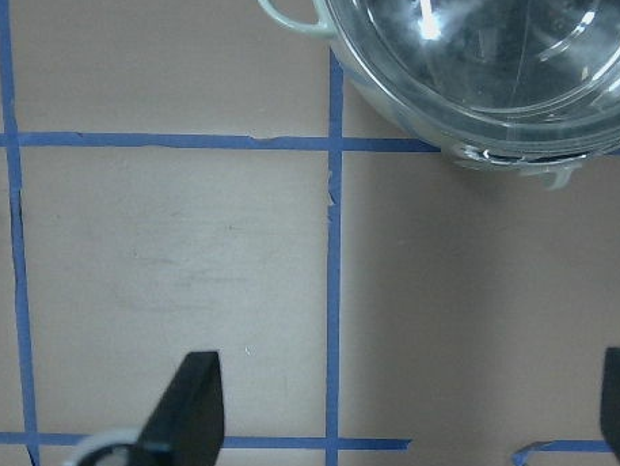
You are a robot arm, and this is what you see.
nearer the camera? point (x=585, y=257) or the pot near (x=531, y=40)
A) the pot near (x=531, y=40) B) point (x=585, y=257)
A)
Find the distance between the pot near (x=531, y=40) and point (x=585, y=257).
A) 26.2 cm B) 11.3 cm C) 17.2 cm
C)
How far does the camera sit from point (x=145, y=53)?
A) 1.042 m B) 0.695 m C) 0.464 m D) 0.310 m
C)
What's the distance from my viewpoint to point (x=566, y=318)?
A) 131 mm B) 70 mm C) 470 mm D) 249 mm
C)
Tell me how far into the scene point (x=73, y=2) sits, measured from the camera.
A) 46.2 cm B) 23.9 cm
A)
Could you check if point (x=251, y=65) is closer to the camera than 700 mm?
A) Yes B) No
A)
